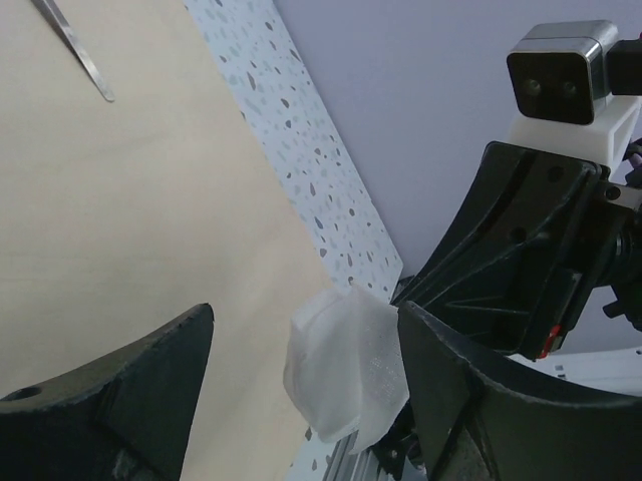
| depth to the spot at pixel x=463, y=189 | 70.2 centimeters |
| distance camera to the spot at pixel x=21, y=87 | 25.5 centimeters |
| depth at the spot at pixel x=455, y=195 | 71.0 centimeters |
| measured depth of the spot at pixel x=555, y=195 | 17.4 centimeters |
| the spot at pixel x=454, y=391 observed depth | 8.7 centimeters |
